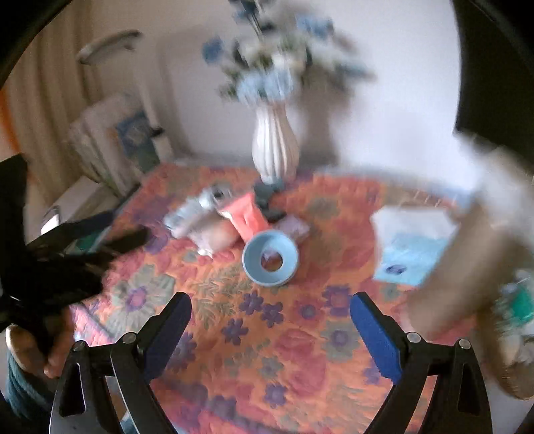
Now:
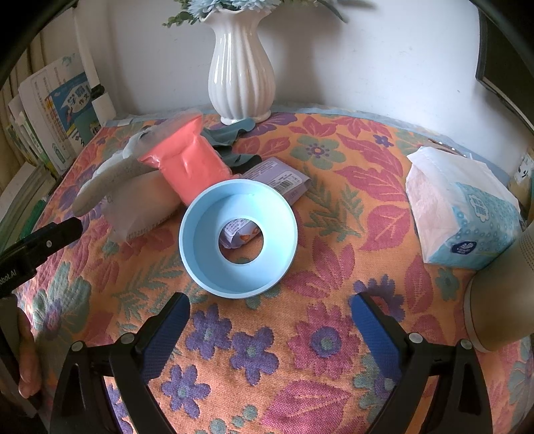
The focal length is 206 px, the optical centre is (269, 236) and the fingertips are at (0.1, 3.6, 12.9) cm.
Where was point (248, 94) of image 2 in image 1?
[279, 160]
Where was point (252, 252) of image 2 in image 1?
[276, 267]
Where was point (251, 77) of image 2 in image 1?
[281, 148]
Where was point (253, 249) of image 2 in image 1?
[277, 265]
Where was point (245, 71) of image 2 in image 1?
[278, 143]
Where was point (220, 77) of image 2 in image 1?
[260, 146]
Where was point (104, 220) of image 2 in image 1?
[182, 240]
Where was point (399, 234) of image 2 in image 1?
[361, 262]
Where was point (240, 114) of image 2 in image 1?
[274, 175]
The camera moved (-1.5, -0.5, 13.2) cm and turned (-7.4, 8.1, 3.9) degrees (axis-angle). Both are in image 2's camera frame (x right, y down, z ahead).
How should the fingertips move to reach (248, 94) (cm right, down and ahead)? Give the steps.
Same point in image 1: (279, 160)
Lens distortion: too large to triangulate
Estimated depth ≈ 20.7 cm
Right of the camera ≈ -2.6 cm
Down from the camera ≈ -17.4 cm
Offset = (right, down, depth) − fingertips = (-2.6, -17.4, 20.7) − (0.1, 3.6, 12.9) = (-2.7, -21.0, 7.8) cm
Would the fingertips close on that exact spot? no
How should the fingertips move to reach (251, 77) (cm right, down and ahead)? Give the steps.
Same point in image 1: (281, 148)
Lens distortion: too large to triangulate
Estimated depth ≈ 19.3 cm
Right of the camera ≈ -2.2 cm
Down from the camera ≈ -19.3 cm
Offset = (right, down, depth) − fingertips = (-2.2, -19.3, 19.3) − (0.1, 3.6, 12.9) = (-2.3, -22.9, 6.4) cm
Would the fingertips close on that exact spot? no
